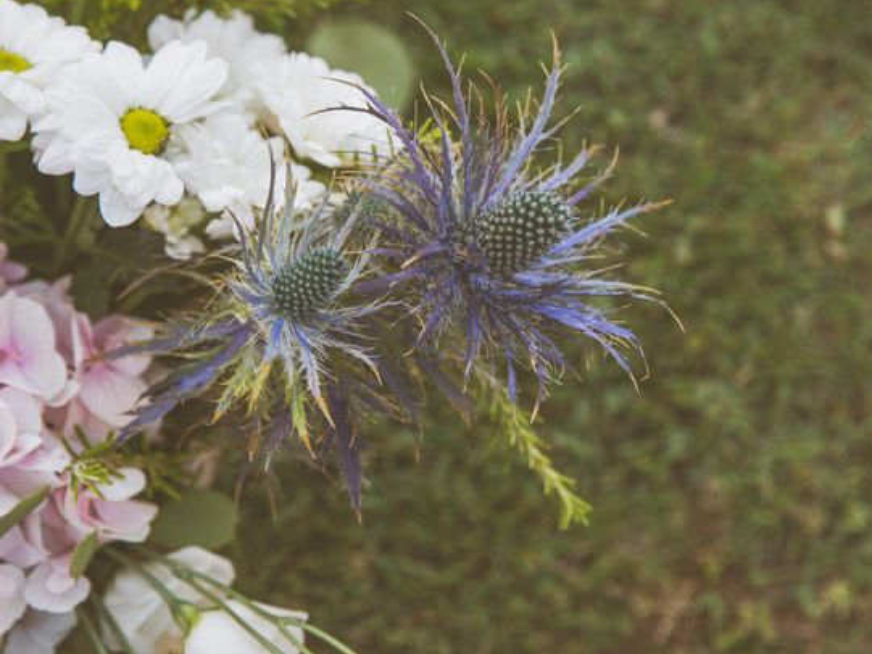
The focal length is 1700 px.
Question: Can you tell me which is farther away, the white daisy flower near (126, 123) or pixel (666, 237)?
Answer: Pixel (666, 237)

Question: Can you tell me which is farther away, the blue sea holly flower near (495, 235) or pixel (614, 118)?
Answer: Pixel (614, 118)

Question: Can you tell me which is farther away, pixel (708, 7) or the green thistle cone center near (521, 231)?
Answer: Pixel (708, 7)

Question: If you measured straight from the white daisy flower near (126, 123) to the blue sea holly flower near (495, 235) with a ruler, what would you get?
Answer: 0.114 m

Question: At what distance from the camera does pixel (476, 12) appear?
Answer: 0.814 m

